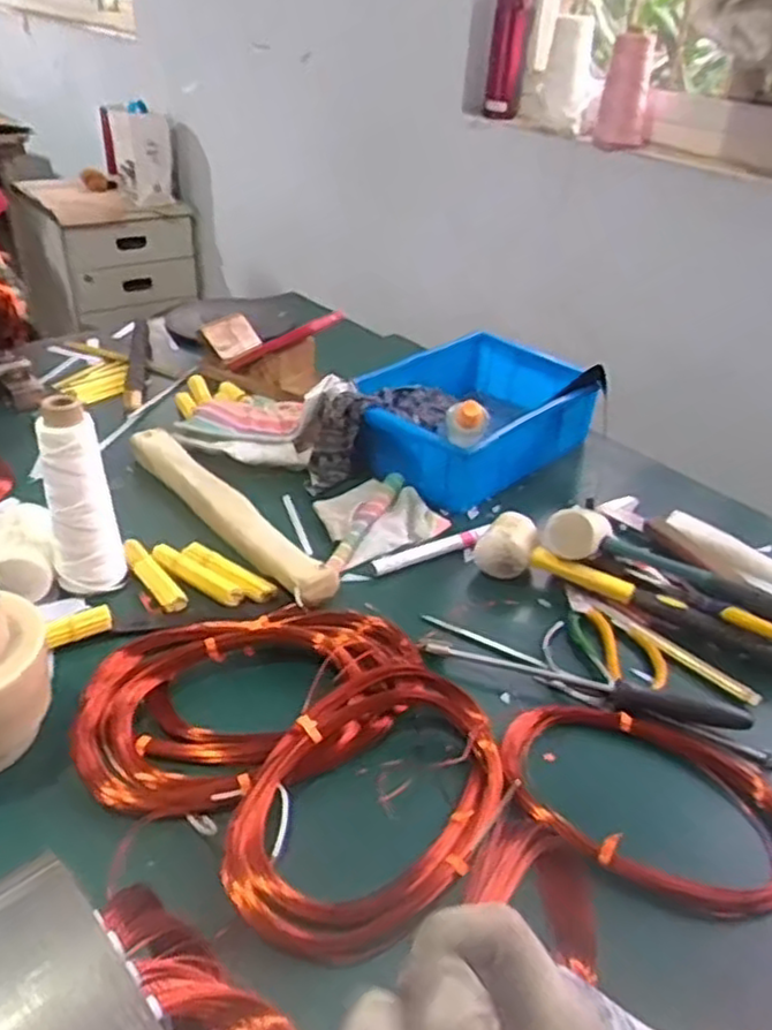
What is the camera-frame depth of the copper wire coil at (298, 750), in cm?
52.4
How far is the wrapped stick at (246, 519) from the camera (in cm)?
78.0
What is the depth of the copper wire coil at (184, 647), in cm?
58.2
